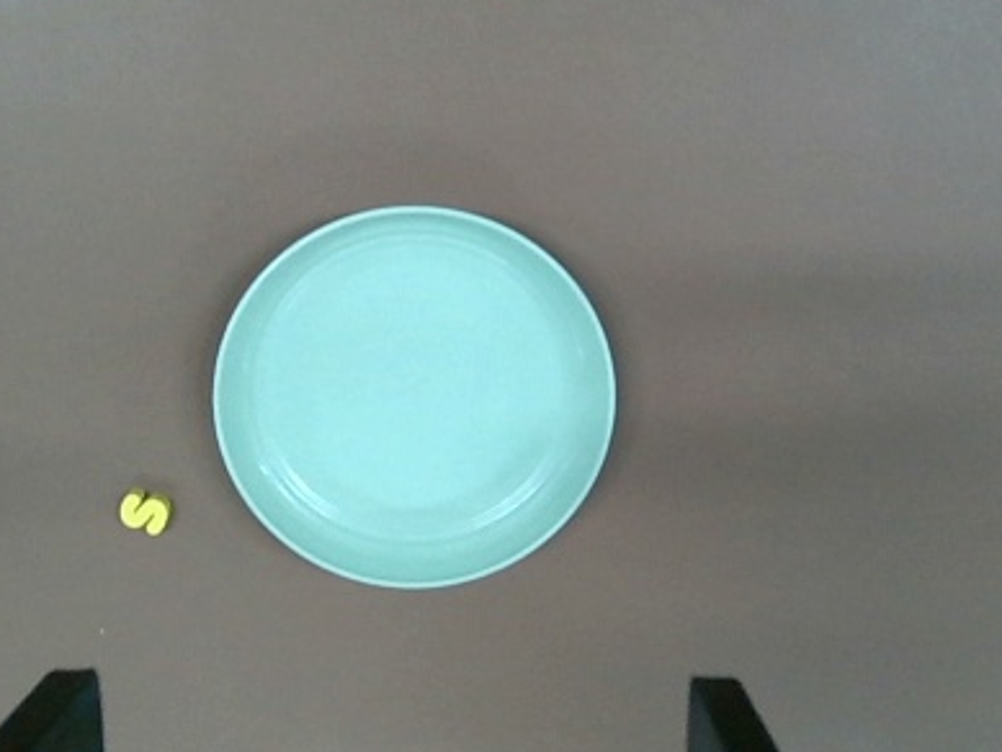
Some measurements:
the blue plate width, estimated	197 mm
